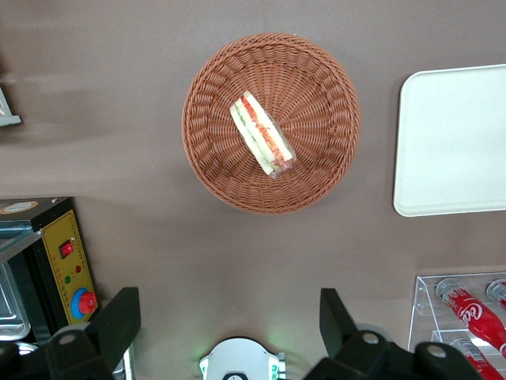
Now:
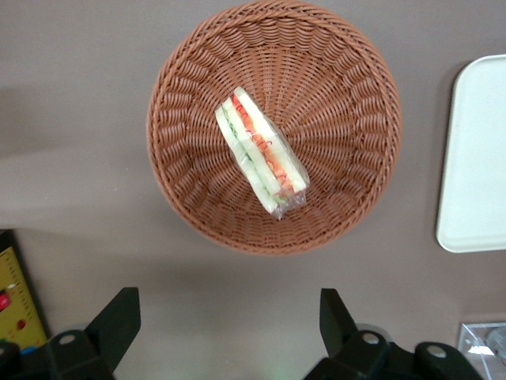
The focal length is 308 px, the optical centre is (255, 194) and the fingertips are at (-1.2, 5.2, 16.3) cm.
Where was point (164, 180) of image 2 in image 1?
[192, 157]
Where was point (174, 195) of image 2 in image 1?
[199, 167]
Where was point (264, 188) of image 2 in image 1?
[264, 159]
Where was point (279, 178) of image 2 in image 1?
[274, 151]
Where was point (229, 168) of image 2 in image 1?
[239, 150]
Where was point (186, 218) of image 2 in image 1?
[207, 185]
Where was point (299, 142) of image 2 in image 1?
[289, 131]
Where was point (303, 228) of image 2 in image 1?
[293, 195]
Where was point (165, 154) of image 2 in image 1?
[193, 138]
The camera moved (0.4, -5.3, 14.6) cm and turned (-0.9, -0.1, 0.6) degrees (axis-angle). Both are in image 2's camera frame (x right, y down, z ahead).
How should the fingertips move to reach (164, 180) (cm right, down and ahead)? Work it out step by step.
Match in image 1: (192, 157)
Lens distortion: small
Without the rotation = (192, 157) rotated by (0.9, 0.1, -0.6) degrees = (192, 153)
Disparity in x = 192 - 164 = 28 px
Pixels from centre = 192 - 255 = -63 px
Depth = (focal length * move right - pixels from centre * move ahead) / disparity = (308 * 0.4 - (-63) * 14.6) / 28 = (123.2 - (-919.8)) / 28 = 1043 / 28 = 37.2 cm
Right of the camera = (x - centre x) * depth / focal length = (164 - 255) * 37.2 / 308 = -11.0 cm
Down from the camera = (y - centre y) * depth / focal length = (180 - 194) * 37.2 / 308 = -1.7 cm
Offset = (right, down, depth) - fingertips = (-11.0, -1.7, 37.2) - (-1.2, 5.2, 16.3) = (-9.8, -6.9, 20.9) cm
If I closed now, would that point be between the fingertips? no
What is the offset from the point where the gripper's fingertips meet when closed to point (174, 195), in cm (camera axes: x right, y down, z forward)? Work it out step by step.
Match in image 1: (199, 167)
Lens distortion: small
Without the rotation = (199, 167) rotated by (0.9, 0.1, -0.6) degrees = (199, 163)
Disparity in y = 163 - 195 = -32 px
Pixels from centre = 163 - 194 = -31 px
Depth = (focal length * move down - pixels from centre * move ahead) / disparity = (308 * (-5.3) - (-31) * 14.6) / (-32) = (-1632.4 - (-452.6)) / (-32) = -1179.8 / (-32) = 36.9 cm
Right of the camera = (x - centre x) * depth / focal length = (174 - 255) * 36.9 / 308 = -9.7 cm
Down from the camera = (y - centre y) * depth / focal length = (195 - 194) * 36.9 / 308 = 0.1 cm
Offset = (right, down, depth) - fingertips = (-9.7, 0.1, 36.9) - (-1.2, 5.2, 16.3) = (-8.5, -5.1, 20.6) cm
If I closed now, would that point be between the fingertips? no
